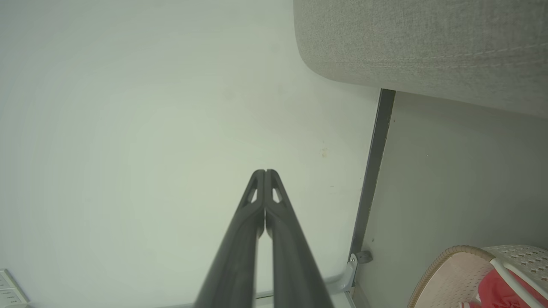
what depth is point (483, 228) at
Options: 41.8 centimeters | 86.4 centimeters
41.8 centimeters
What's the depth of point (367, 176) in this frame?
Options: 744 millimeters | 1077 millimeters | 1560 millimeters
744 millimeters
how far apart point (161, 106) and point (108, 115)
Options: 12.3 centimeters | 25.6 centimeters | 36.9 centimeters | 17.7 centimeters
12.3 centimeters
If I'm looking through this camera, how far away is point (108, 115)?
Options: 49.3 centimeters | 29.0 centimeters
49.3 centimeters
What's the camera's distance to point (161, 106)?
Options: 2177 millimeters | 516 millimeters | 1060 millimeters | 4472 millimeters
516 millimeters
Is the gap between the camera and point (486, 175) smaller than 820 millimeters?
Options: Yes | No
Yes
